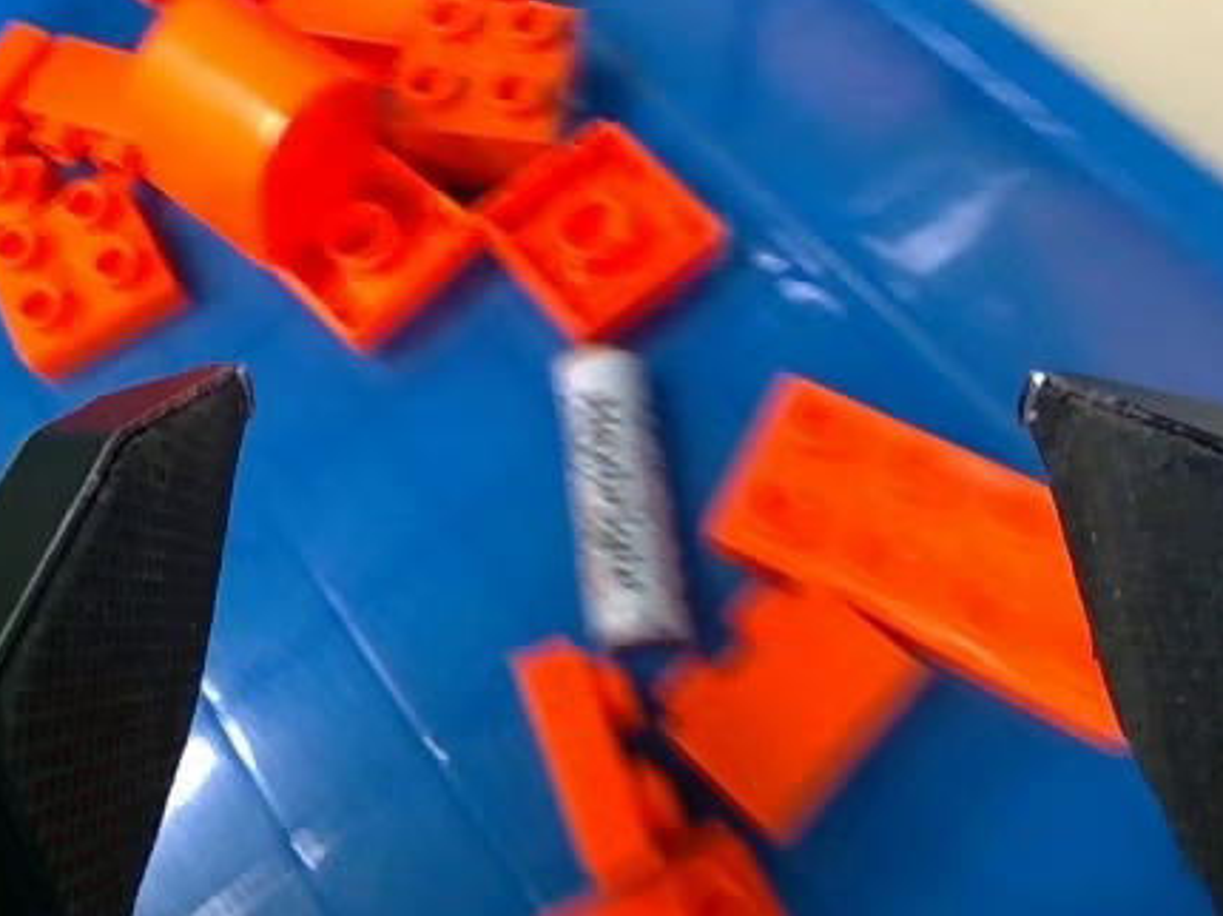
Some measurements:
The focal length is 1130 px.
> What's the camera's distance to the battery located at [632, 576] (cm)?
About 16.6 centimetres.
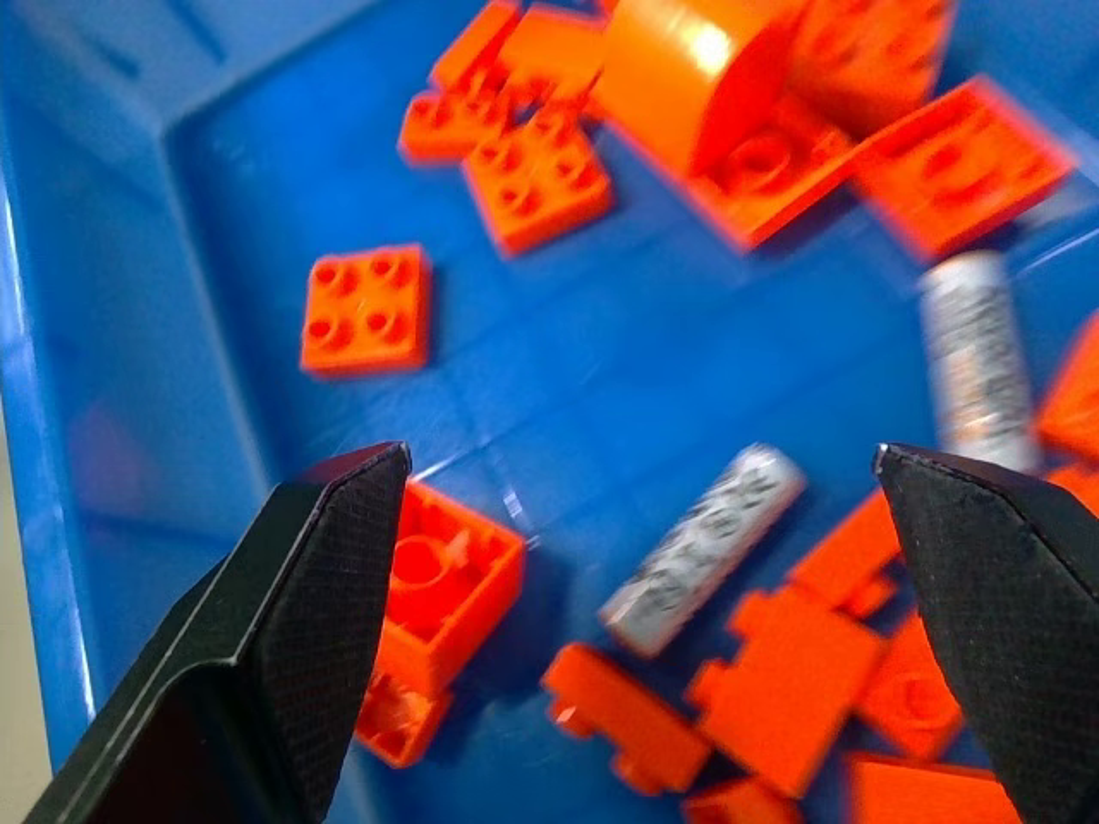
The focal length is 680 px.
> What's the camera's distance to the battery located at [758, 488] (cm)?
About 13.6 centimetres.
